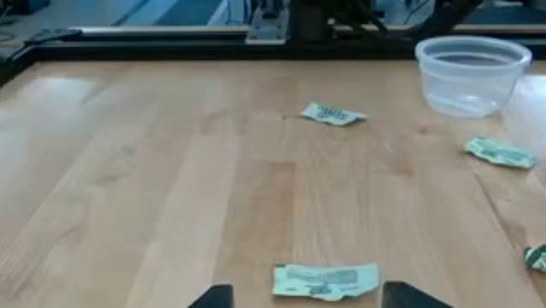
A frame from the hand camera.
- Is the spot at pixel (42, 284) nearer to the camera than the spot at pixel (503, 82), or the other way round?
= spot at pixel (42, 284)
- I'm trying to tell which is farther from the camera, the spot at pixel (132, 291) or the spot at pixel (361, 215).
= spot at pixel (361, 215)
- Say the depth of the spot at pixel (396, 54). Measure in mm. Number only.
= 716
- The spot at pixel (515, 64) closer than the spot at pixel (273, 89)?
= yes
